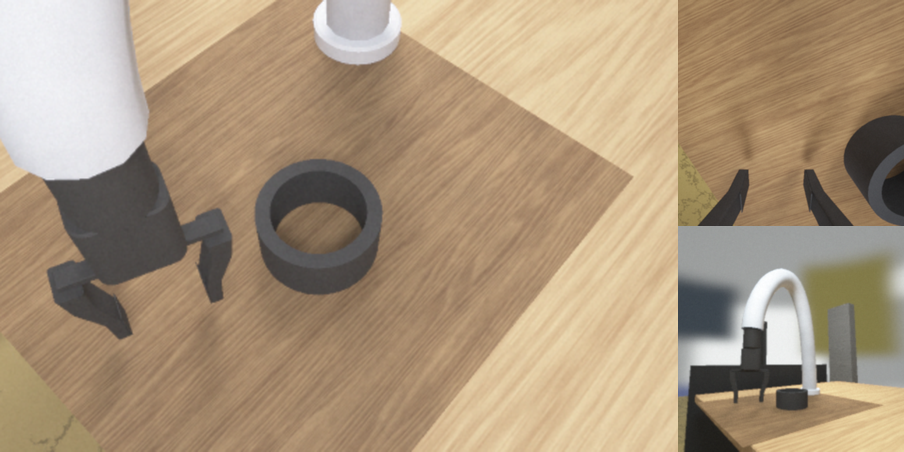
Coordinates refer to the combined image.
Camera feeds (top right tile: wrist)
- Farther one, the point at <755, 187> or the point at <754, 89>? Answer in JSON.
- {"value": "point at <755, 187>"}
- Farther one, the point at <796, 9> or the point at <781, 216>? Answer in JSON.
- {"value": "point at <781, 216>"}
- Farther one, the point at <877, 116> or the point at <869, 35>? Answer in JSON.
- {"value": "point at <877, 116>"}
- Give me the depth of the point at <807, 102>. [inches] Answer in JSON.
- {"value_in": 5.8}
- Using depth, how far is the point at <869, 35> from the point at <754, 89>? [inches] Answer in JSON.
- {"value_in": 4.9}
